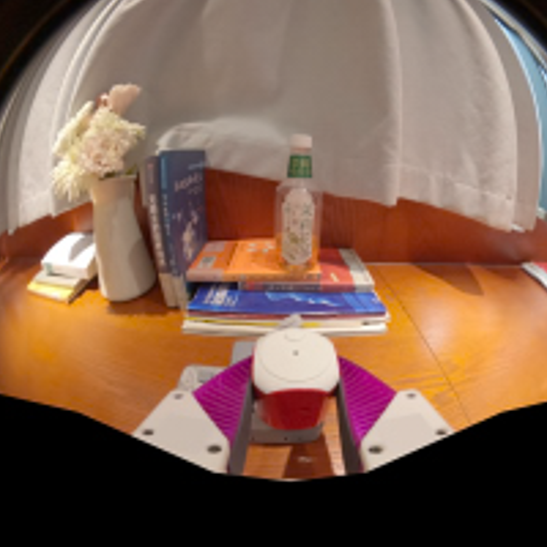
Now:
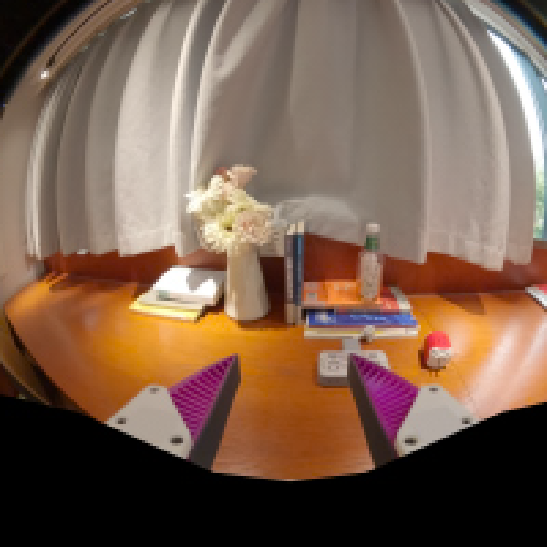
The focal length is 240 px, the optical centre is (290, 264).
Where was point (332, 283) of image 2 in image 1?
[247, 242]
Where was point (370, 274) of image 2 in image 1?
[297, 221]
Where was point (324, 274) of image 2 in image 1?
[237, 231]
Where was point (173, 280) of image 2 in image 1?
[61, 250]
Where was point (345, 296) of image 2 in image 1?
[261, 263]
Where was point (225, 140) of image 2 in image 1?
[114, 65]
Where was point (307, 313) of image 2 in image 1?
[197, 289]
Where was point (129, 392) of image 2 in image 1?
out of view
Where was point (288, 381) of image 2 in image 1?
[137, 412]
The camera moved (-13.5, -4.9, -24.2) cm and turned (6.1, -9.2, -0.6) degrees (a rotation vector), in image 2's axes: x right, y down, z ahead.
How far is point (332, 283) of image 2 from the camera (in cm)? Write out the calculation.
Same point in image 1: (247, 242)
Lens distortion: small
Without the rotation = (247, 242) rotated by (-6.1, 9.2, 0.6) degrees = (286, 268)
Shift in x = 286 − 332 = -46 px
Pixels from centre = 286 − 290 = -4 px
Depth = (focal length × move right − pixels from centre × move ahead) ÷ shift = (240 × (-13.5) − (-4) × (-24.2)) ÷ (-46) = (-3240 − 96.8) ÷ (-46) = -3336.8 ÷ (-46) = 72.5 cm
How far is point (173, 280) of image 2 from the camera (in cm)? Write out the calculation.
Same point in image 1: (61, 250)
Lens distortion: too large to triangulate
Estimated depth ≈ 70.4 cm
